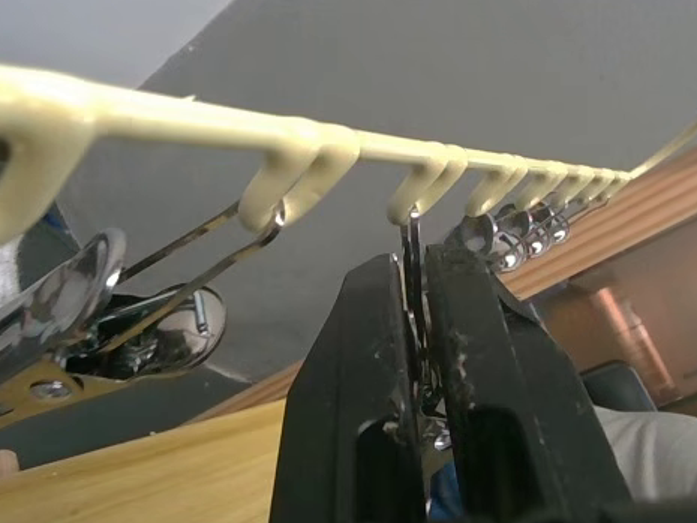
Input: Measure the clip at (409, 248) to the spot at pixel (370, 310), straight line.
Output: 2.2 cm
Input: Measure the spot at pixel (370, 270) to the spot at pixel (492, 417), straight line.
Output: 3.5 cm
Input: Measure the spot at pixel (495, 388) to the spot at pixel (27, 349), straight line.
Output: 8.8 cm
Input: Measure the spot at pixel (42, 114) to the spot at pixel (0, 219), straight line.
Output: 1.6 cm
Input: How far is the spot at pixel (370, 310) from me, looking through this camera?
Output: 8.1 cm
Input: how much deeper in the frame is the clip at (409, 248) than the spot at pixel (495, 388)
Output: 3.5 cm
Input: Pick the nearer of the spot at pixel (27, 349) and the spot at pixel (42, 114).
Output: the spot at pixel (42, 114)
